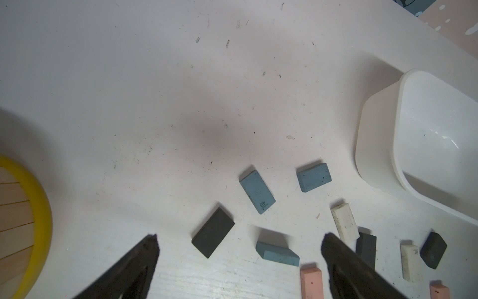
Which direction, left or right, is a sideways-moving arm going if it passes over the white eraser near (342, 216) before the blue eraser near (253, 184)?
left
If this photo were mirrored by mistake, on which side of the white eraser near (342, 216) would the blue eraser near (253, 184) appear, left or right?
right
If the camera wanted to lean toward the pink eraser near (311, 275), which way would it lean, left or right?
right
